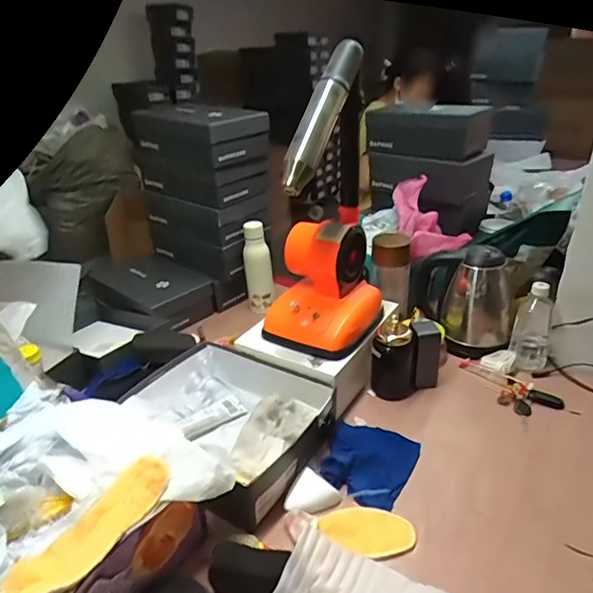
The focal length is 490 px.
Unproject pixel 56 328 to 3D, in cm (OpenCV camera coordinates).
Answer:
(-48.9, 6.6, 99.1)

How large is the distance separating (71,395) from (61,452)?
0.122 meters

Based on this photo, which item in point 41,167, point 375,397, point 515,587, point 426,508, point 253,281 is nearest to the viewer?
point 515,587

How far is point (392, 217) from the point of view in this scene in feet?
4.142

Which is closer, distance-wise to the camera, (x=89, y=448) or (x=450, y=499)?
(x=89, y=448)

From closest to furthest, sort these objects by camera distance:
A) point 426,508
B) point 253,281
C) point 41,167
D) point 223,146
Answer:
1. point 426,508
2. point 223,146
3. point 253,281
4. point 41,167

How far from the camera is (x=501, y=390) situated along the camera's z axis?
0.936 meters

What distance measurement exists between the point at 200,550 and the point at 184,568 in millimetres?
33

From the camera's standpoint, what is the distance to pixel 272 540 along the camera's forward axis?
695mm

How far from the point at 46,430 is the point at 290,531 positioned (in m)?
0.372

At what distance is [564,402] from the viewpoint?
902 mm

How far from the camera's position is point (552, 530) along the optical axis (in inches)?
27.00

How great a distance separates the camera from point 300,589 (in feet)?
1.680

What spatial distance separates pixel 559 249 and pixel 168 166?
0.957 m

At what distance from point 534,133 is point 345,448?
1857 millimetres

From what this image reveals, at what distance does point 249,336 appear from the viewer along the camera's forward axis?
3.063 ft

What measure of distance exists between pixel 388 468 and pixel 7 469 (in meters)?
0.532

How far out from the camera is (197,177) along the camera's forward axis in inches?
44.10

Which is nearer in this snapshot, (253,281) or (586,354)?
(586,354)

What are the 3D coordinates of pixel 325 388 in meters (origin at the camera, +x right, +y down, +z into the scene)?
(0.051, 0.163, 0.858)

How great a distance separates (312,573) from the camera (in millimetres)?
520

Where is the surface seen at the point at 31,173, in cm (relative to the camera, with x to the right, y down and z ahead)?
(-138.3, -64.1, 253.1)

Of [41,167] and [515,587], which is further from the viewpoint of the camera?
[41,167]
